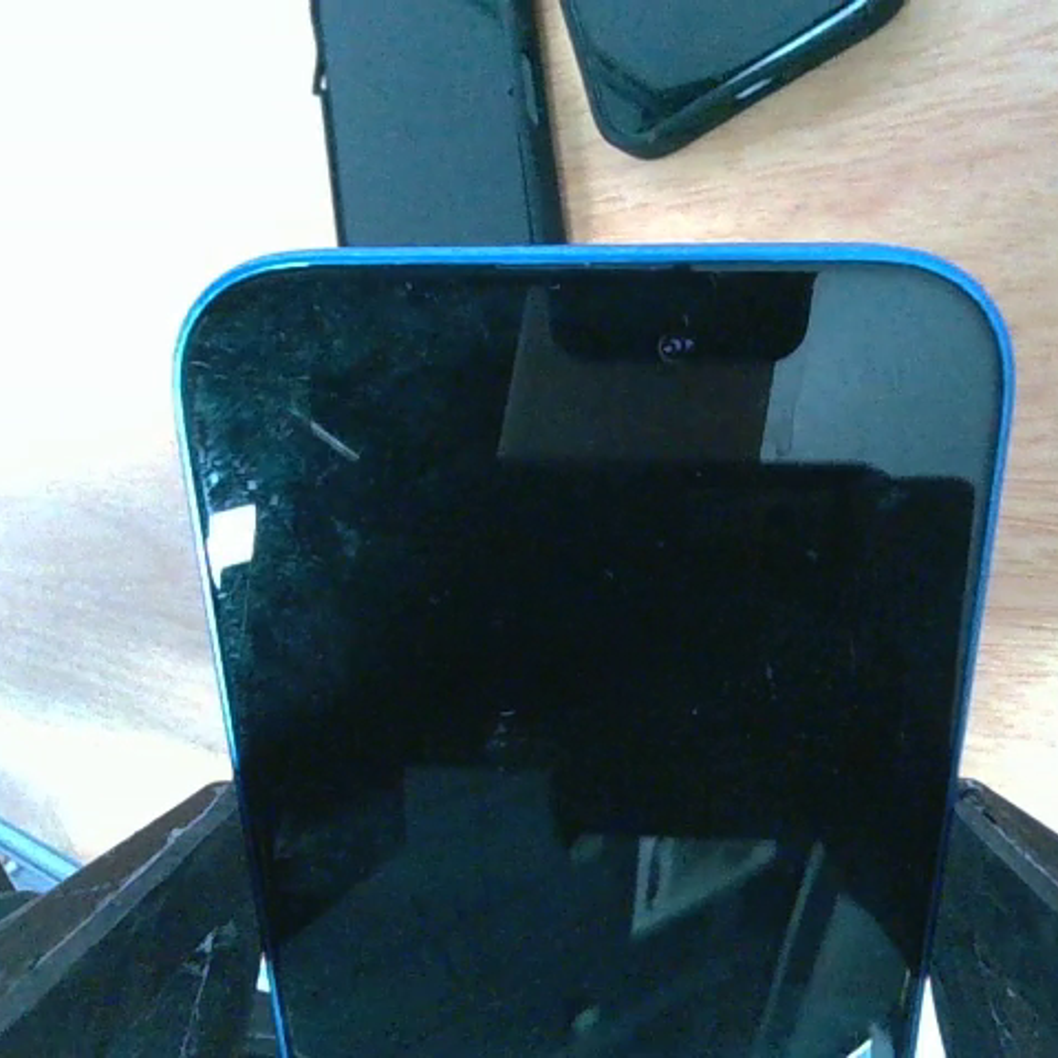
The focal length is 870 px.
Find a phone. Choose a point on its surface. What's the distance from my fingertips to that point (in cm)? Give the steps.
Where the fingertips would meet: at (592, 830), depth ≈ 9.5 cm
Phone: at (596, 545), depth ≈ 7.9 cm
Forward = object depth - fingertip depth = 7.9 - 9.5 = -1.6 cm
Right of the fingertips ≈ 0.0 cm
Down from the fingertips ≈ -3.2 cm
Straight-line distance = √(forward² + right² + down²) = √((-1.6)² + 0.0² + (-3.2)²) = 3.6 cm
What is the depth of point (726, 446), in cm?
7.7
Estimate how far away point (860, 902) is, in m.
0.09
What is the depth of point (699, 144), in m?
0.20
